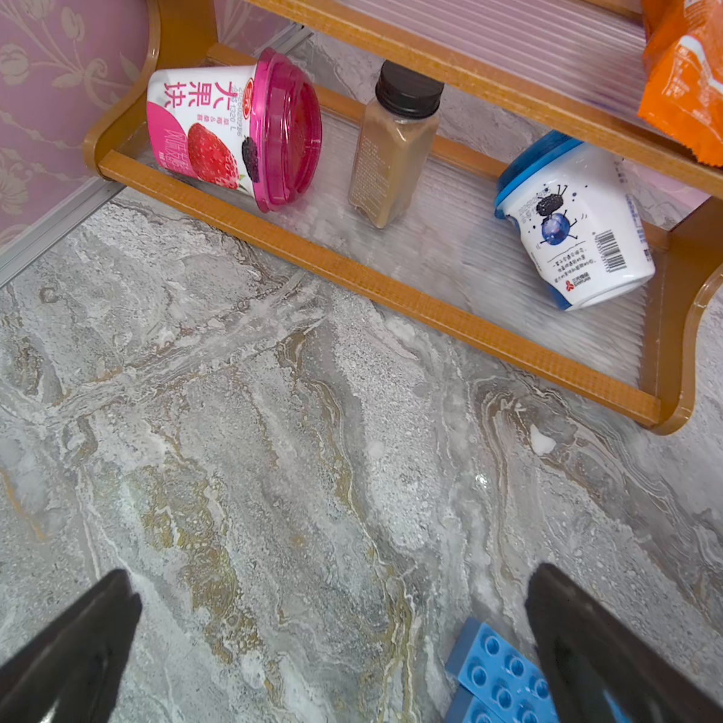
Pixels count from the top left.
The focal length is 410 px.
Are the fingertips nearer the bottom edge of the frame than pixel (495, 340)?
yes

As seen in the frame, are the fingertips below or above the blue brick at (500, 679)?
above

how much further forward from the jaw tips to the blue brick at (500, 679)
~6.0 cm

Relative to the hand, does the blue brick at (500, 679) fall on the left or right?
right

